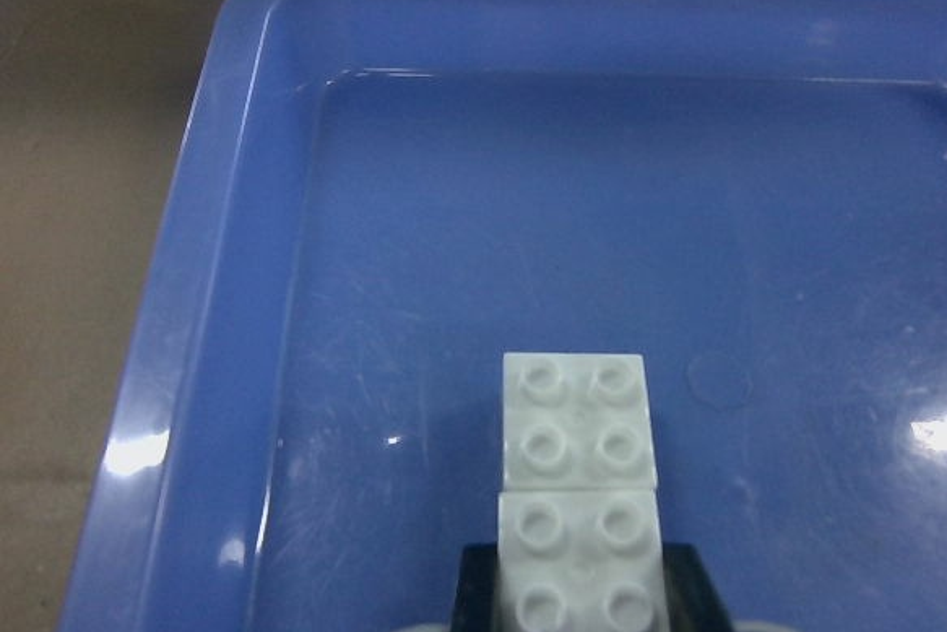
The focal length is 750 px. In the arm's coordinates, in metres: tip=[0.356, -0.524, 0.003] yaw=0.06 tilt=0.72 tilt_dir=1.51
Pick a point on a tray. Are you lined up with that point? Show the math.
Tray: at (246, 255)
Spot straight below the gripper: (579, 593)
Gap right in the picture ≈ -0.079 m
Gap up in the picture ≈ 0.073 m
Picture right, in the arm's axes = (cos(yaw), sin(yaw)) = (cos(0.06), sin(0.06)) = (0.998, 0.060)
Picture up, in the arm's axes = (-sin(yaw), cos(yaw)) = (-0.060, 0.998)
Move = gap right * picture right + gap up * picture up = -0.079 * (0.998, 0.060) + 0.073 * (-0.060, 0.998) = (-0.083, 0.068) m
New position = tip + move = (0.356, -0.524) + (-0.083, 0.068) = (0.273, -0.456) m
Distance to move = sqrt((-0.083)^2 + 0.068^2) = 0.107 m
Lined up (within 0.02 m)? 0.107 >= 0.02, so no
